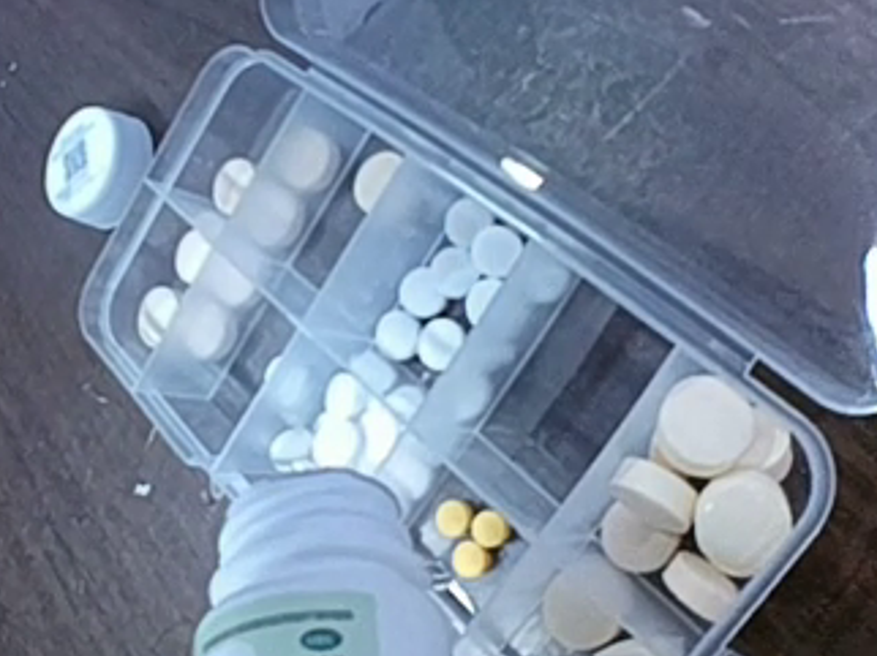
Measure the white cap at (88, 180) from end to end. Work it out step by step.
Physical size ≈ 2.6 cm
Edges: (72, 222), (116, 113)
Apparent size = √((116 - 72)² + (222 - 113)²) = 118 px
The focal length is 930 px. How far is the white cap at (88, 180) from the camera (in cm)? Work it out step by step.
Depth = focal length × physical size / apparent size = 930 × 2.6 / 118 = 20.5 cm
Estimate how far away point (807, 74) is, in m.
0.117
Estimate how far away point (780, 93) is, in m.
0.120
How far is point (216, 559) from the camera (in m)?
0.172
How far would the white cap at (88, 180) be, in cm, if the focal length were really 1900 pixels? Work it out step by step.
Depth = focal length × physical size / apparent size = 1900 × 2.6 / 118 = 41.9 cm
